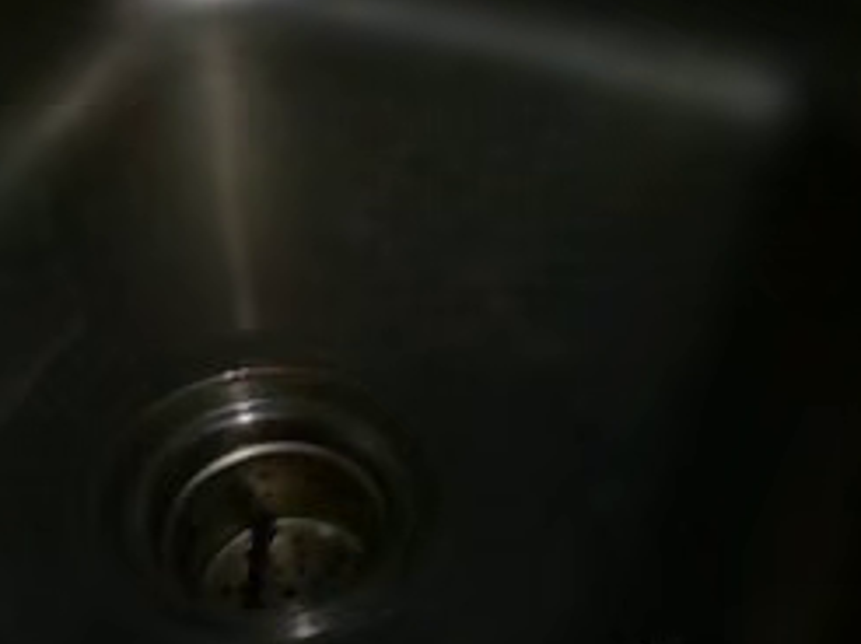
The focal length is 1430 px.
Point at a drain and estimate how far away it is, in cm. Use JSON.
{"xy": [264, 481], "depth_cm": 43.0}
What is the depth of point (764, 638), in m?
0.383
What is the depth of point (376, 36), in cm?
53.7
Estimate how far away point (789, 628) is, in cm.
38.3
